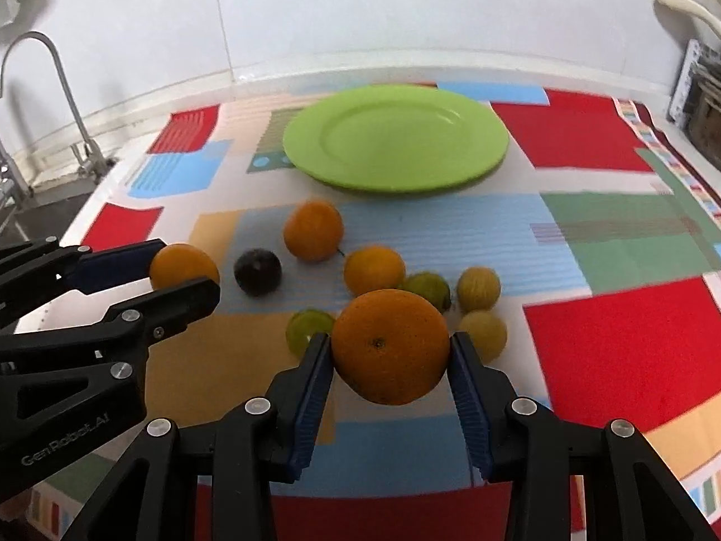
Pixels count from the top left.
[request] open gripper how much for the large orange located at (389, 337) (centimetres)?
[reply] 3.7cm
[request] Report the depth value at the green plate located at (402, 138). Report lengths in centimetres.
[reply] 33.0cm
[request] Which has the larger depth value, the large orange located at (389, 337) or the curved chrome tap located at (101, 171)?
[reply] the curved chrome tap
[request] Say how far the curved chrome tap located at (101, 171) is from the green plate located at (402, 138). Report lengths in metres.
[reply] 0.431m
